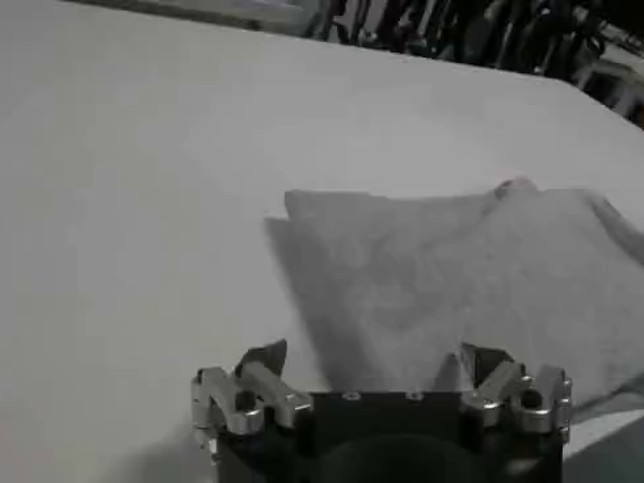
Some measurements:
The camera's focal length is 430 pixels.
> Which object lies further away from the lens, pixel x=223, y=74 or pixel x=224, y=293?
pixel x=223, y=74
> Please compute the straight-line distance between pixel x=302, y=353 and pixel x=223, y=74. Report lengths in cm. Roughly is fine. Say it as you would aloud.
thirty-five centimetres
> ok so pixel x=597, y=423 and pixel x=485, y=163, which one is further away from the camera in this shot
pixel x=485, y=163
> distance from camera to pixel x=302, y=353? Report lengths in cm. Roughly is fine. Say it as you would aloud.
twenty-three centimetres
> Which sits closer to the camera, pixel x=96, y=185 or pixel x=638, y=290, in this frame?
pixel x=96, y=185
